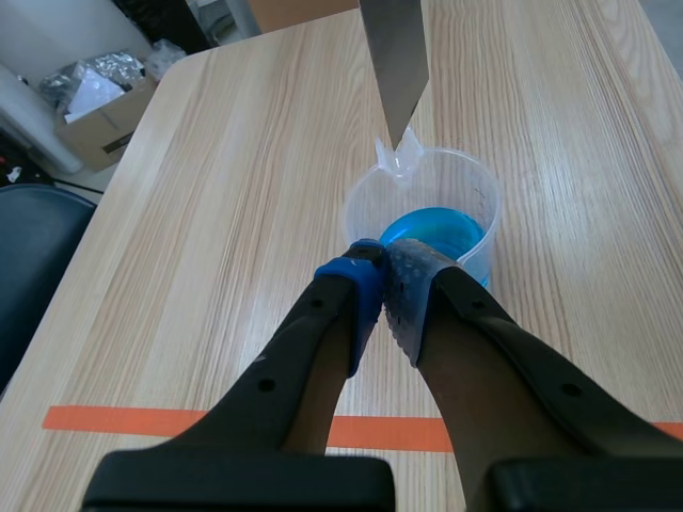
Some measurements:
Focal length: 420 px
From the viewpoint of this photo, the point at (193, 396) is 325 mm away.
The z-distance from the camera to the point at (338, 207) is 384 mm.
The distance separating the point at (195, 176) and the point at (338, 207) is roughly 194 mm.
